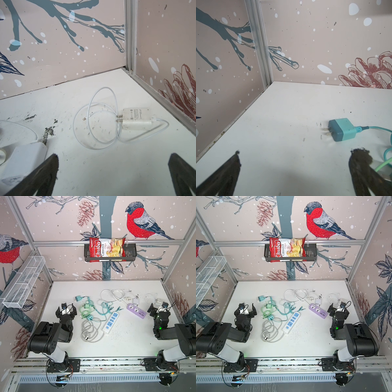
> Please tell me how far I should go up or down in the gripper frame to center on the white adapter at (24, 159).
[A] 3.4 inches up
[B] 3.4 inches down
B
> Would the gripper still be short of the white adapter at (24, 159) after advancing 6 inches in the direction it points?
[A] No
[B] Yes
A
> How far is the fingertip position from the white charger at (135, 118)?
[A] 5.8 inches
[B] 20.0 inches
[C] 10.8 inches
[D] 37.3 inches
A
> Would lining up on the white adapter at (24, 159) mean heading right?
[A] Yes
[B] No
B
